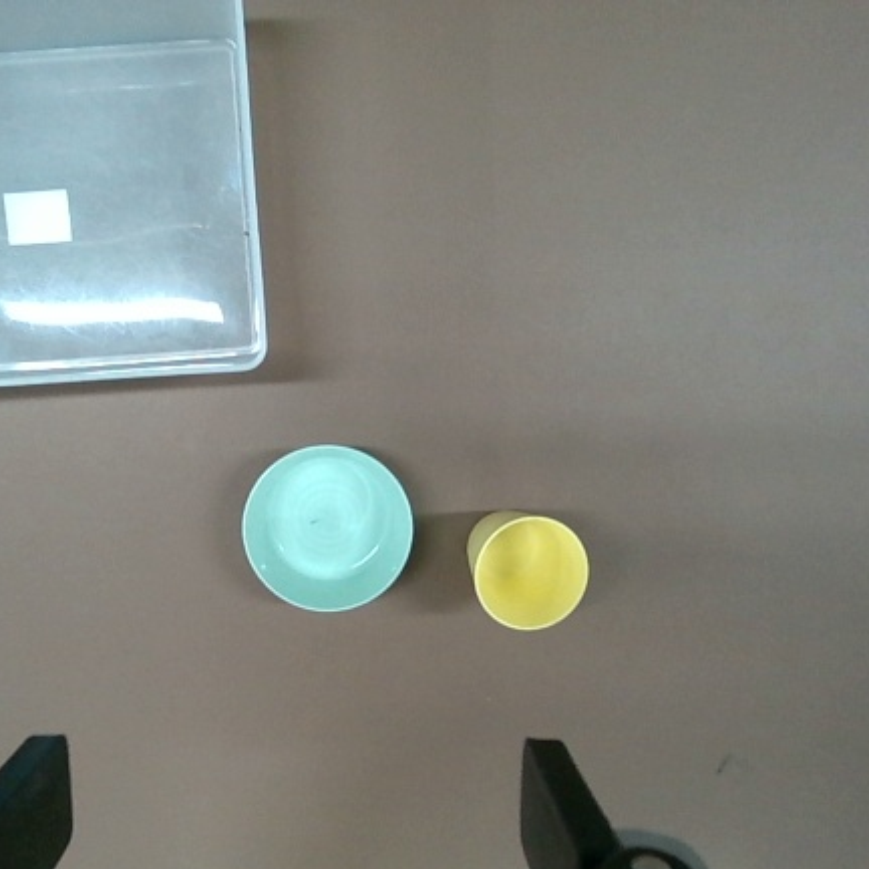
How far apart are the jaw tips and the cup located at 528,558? ~0.444 metres.
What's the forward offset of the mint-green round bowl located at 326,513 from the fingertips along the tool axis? ~0.425 metres.
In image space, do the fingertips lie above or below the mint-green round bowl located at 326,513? Below.
